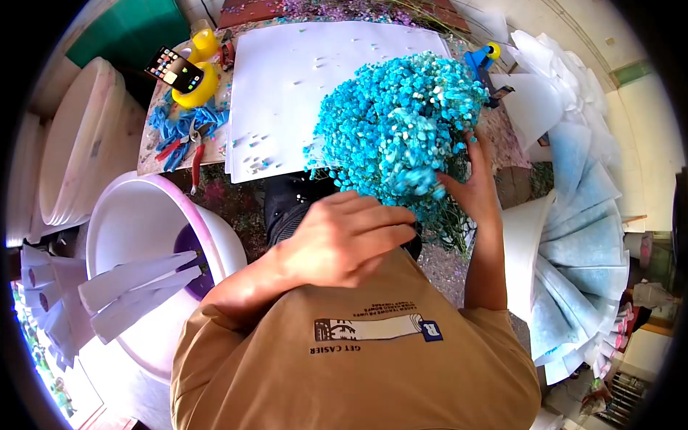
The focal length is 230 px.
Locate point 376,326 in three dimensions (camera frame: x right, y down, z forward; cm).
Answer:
(3.4, 11.9, 21.8)

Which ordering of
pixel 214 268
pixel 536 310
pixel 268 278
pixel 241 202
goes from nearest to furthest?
1. pixel 268 278
2. pixel 214 268
3. pixel 536 310
4. pixel 241 202

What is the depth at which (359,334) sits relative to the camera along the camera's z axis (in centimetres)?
20.6

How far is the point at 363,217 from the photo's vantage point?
204mm

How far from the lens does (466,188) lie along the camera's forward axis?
0.297 metres

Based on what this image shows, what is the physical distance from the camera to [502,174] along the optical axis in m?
1.286

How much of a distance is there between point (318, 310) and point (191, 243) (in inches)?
42.47

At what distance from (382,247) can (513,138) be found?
68.9 centimetres

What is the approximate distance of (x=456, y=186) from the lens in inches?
11.96

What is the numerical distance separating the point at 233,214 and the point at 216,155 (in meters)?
0.546

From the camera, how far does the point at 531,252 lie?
60.4cm

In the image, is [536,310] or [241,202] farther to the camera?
[241,202]

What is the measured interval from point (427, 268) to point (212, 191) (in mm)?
1158

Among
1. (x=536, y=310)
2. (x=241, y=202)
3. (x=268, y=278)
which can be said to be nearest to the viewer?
(x=268, y=278)

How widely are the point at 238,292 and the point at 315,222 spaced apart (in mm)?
157

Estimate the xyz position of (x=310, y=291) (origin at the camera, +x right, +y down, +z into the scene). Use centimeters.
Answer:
(-4.2, 9.7, 27.0)

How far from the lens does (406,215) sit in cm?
22.9

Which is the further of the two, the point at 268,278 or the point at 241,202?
the point at 241,202

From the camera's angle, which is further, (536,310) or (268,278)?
(536,310)

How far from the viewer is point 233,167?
0.431 m

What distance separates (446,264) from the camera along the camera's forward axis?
1.188m

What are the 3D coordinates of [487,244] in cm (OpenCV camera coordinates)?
(22.9, 4.5, 30.3)

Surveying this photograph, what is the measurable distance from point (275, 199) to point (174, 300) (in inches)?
25.69
